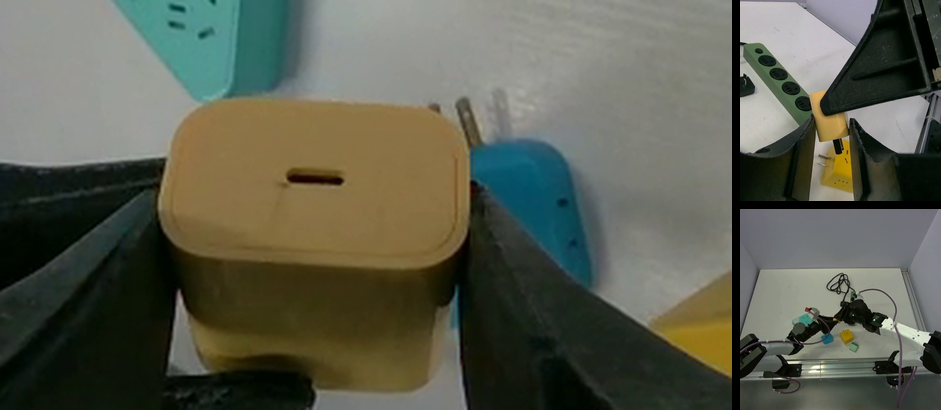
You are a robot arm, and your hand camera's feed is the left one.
<question>Confirm or deny: the plug at (314, 223) is wider than 0.02 m.</question>
<answer>yes</answer>
<question>Estimate how far from the lens the plug at (314, 223) is. (Unit: metres)</question>
<answer>0.130</answer>
